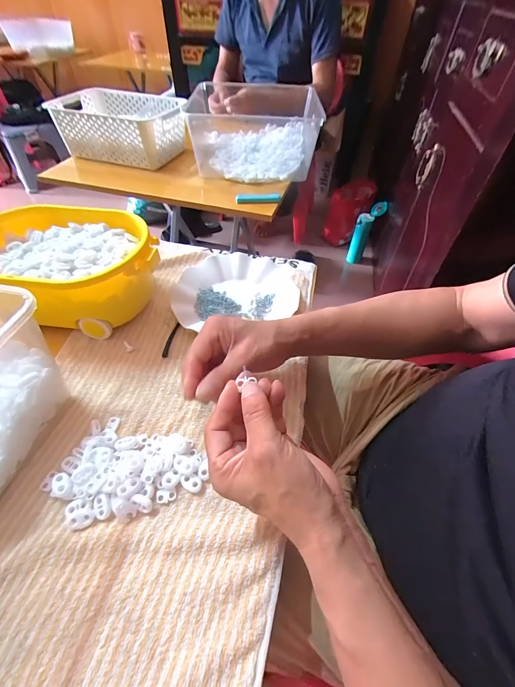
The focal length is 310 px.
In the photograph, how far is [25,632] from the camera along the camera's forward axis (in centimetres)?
23.4

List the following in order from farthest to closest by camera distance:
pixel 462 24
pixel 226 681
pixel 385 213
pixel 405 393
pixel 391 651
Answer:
pixel 385 213 > pixel 462 24 > pixel 405 393 > pixel 226 681 > pixel 391 651

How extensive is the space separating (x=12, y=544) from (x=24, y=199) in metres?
2.126

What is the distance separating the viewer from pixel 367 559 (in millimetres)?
216

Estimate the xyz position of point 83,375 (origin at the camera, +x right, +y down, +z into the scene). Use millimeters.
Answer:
(-215, 40, 380)

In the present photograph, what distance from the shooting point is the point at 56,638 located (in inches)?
9.16

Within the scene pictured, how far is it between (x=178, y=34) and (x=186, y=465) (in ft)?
5.819

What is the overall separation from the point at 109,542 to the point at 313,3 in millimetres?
1582

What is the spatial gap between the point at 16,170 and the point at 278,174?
1.710m

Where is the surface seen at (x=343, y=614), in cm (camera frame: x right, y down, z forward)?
(5.3, 16.9, 19.1)

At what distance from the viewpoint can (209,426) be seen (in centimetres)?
25.2

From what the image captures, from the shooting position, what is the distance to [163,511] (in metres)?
0.288

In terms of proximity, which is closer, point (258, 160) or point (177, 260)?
point (177, 260)

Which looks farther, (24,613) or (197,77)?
(197,77)

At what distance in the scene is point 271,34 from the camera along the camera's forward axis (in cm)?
117.6

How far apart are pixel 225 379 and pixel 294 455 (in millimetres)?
105

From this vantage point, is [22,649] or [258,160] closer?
[22,649]

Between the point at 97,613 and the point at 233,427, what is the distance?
0.577 feet

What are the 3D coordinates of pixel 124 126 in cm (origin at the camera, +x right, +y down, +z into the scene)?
(-30.7, -50.1, 70.8)

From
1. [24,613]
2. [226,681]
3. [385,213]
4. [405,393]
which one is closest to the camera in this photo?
[226,681]

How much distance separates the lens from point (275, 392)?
0.868ft

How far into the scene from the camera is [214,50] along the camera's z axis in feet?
4.230

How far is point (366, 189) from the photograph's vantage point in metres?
1.455
